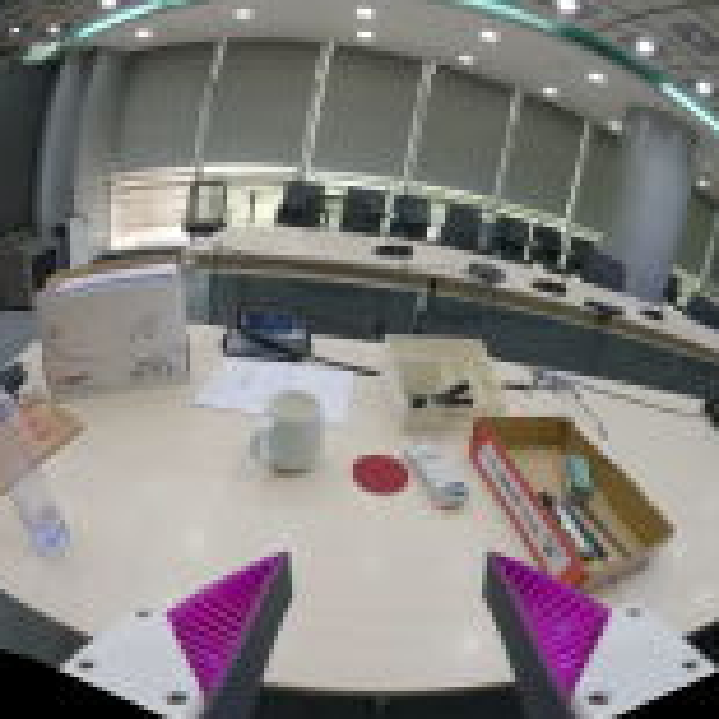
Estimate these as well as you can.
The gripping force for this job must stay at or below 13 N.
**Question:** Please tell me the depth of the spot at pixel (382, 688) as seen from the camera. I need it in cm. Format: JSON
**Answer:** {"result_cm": 30.8}

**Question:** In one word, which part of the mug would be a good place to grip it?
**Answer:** Handle

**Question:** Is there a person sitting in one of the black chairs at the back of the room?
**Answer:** No, nobody is sitting in the black chairs.

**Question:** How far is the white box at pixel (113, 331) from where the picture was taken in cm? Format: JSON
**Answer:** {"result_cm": 66.2}

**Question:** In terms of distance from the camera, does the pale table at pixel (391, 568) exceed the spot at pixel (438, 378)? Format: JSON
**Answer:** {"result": false}

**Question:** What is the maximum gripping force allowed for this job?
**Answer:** The maximum gripping force allowed is 13 N.

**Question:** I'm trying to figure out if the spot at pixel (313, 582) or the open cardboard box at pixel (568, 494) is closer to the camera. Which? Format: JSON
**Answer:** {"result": "spot at pixel (313, 582)"}

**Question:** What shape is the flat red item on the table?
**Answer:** Round, like a disc

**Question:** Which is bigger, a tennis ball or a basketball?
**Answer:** A basketball is bigger than a tennis ball.

